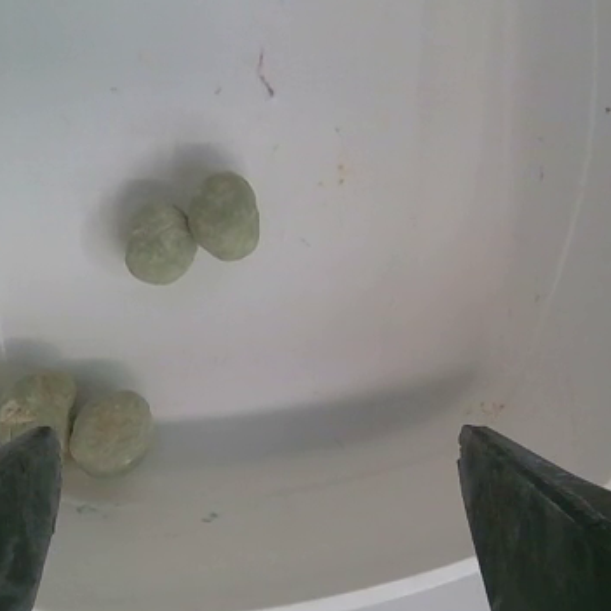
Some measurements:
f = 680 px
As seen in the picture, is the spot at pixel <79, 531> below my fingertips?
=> yes
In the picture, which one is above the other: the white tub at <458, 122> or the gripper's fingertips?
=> the white tub at <458, 122>
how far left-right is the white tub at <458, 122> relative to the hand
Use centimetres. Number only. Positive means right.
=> +8.8
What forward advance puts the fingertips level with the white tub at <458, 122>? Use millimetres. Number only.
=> 192
